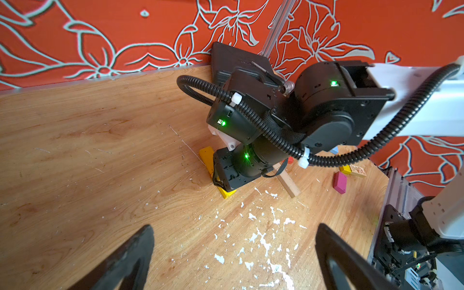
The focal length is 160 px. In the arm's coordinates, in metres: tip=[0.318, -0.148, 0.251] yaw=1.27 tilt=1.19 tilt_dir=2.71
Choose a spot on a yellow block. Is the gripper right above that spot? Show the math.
Yellow block: at (206, 152)
Spot straight below the gripper: (191, 266)
Error right in the picture ≈ 0.001 m
Error up in the picture ≈ 0.202 m
Picture right, in the arm's axes = (cos(yaw), sin(yaw)) = (cos(1.27), sin(1.27)) = (0.296, 0.955)
Picture up, in the arm's axes = (-sin(yaw), cos(yaw)) = (-0.955, 0.296)
Move = error right · picture right + error up · picture up = 0.001 · (0.296, 0.955) + 0.202 · (-0.955, 0.296) = (-0.193, 0.061) m
Goal = tip + move = (0.318, -0.148) + (-0.193, 0.061) = (0.125, -0.087) m
Distance to move = √((-0.193)² + 0.061²) = 0.202 m
Lined up (within 0.02 m)? 0.202 ≥ 0.02, so no
